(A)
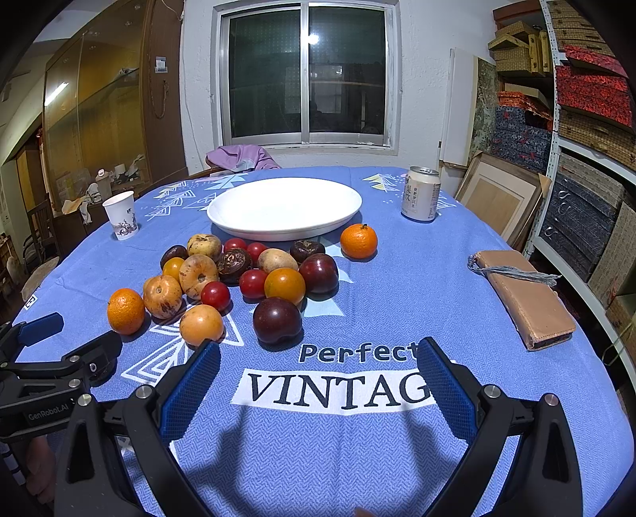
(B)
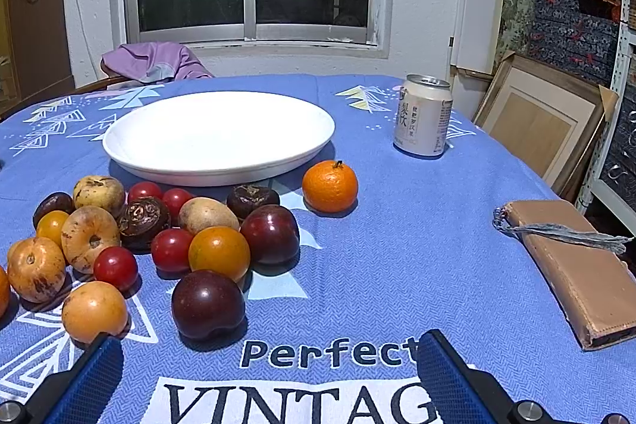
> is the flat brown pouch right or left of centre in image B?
right
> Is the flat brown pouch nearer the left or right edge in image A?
right
